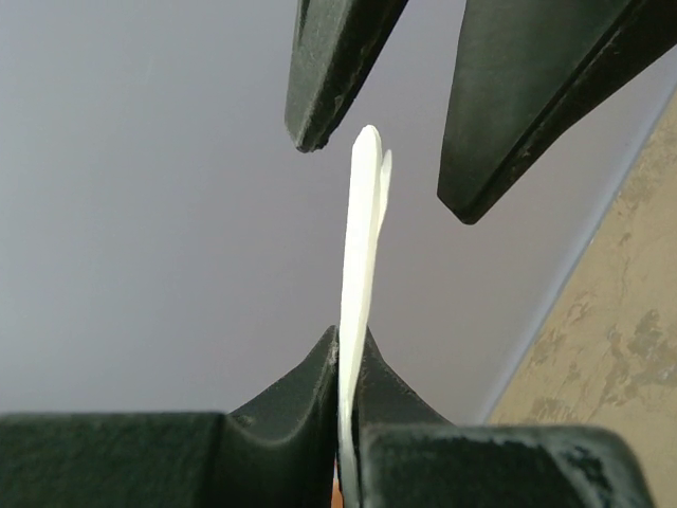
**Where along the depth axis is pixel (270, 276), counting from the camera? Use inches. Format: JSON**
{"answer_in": 26.1}

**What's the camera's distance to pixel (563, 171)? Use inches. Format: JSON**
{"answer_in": 28.4}

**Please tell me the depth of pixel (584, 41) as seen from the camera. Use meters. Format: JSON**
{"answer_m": 0.083}

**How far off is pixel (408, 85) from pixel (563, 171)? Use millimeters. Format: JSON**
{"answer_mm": 293}

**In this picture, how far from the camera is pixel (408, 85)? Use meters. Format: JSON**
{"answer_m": 0.677}

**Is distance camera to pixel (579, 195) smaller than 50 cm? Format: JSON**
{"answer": false}

